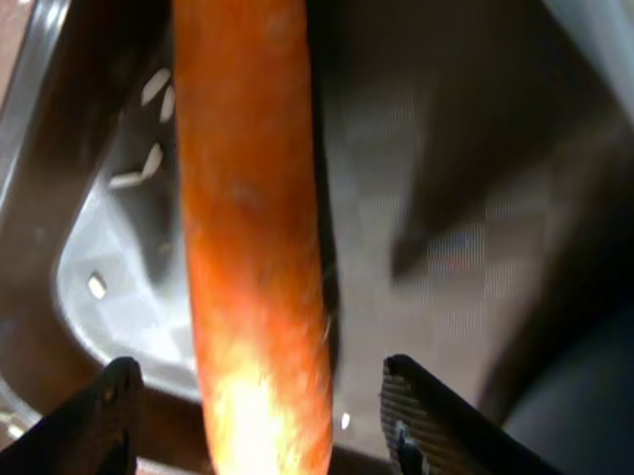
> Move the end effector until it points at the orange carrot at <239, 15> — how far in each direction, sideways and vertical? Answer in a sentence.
The end effector points straight at the orange carrot at <239, 15> after shifting 0.2cm left and 6.8cm up.
